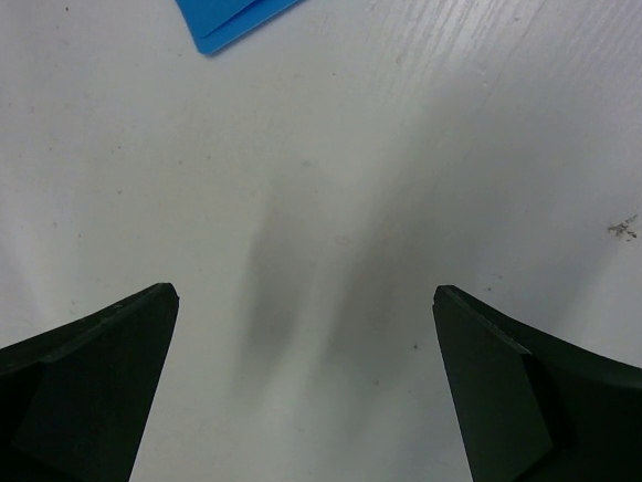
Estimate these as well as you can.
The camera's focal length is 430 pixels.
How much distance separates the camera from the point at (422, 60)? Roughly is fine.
around 159 mm

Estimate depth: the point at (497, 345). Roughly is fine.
around 97 mm

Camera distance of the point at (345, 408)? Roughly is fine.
around 230 mm

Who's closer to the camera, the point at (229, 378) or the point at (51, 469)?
the point at (51, 469)

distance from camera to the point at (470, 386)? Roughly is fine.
around 115 mm

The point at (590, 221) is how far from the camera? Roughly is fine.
around 161 mm

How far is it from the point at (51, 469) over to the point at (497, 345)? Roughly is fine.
around 95 mm

